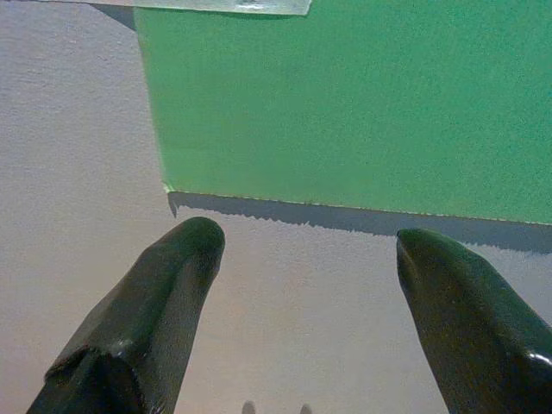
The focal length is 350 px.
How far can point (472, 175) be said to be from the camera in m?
0.199

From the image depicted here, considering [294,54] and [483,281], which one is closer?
[483,281]

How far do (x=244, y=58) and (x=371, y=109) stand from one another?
0.222 ft

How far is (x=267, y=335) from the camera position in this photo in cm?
31.7

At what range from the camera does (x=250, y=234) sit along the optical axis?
0.786 feet

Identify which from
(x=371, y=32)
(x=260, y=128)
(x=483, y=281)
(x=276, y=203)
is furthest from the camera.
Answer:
(x=276, y=203)

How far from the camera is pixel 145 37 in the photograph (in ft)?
0.527

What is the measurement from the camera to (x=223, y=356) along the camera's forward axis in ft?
1.117

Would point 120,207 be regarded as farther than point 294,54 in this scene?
Yes

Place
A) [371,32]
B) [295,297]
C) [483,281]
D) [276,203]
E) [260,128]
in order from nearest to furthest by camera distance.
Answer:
[483,281] < [371,32] < [260,128] < [276,203] < [295,297]

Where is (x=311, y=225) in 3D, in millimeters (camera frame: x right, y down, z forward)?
(23, 12, 233)

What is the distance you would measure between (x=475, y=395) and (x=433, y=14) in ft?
0.493

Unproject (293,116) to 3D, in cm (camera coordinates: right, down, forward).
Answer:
(0.8, -4.7, 18.0)

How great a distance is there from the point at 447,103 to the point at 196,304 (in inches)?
6.17

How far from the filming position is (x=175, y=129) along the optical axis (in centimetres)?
18.7

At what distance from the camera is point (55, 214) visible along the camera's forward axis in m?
0.232

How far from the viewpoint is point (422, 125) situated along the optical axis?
0.181 m

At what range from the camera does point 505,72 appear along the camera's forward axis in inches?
6.46

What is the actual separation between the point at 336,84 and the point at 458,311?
5.07 inches

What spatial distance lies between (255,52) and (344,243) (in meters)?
0.139

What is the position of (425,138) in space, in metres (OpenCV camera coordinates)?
(0.079, -0.037, 0.185)
